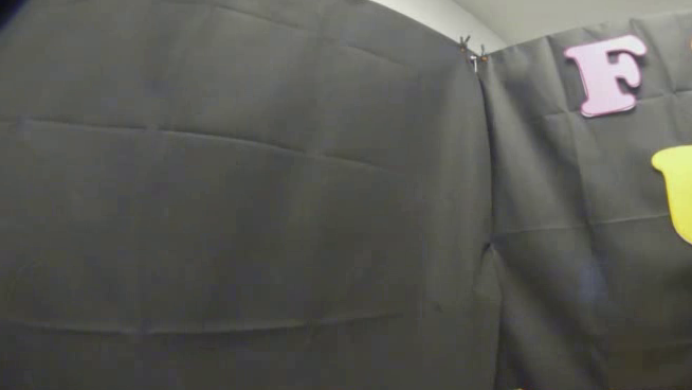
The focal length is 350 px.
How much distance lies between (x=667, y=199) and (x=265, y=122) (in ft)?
3.501

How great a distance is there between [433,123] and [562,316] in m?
0.819

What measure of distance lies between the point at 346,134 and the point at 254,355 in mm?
614

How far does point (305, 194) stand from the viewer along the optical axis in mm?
737

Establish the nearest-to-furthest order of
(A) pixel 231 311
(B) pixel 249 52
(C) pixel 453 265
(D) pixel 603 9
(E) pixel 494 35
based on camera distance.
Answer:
(A) pixel 231 311, (B) pixel 249 52, (C) pixel 453 265, (D) pixel 603 9, (E) pixel 494 35

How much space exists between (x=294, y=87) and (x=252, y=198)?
1.094 feet

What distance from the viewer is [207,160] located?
0.637m

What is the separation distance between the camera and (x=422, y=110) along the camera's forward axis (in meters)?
1.042

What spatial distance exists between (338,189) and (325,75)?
0.355 metres

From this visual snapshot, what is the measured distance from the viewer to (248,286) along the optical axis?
2.008 ft

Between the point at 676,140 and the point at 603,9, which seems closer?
the point at 676,140

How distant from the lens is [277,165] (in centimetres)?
71.9

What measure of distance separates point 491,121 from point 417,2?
145.2cm

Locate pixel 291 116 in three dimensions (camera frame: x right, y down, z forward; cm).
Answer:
(-13.6, -20.9, 77.0)

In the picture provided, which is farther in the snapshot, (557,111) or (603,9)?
(603,9)

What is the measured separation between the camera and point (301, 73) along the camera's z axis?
0.812m

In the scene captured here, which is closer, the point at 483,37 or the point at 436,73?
the point at 436,73

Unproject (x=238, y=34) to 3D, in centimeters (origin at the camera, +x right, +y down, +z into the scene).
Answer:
(-30.0, -45.4, 73.3)

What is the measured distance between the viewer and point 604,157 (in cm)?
79.2

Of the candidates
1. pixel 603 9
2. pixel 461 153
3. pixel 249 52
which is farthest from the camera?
pixel 603 9

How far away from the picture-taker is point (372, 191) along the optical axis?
845mm

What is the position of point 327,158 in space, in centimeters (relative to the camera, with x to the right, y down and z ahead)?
(-4.6, -9.8, 79.5)

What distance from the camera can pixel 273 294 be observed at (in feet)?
2.080
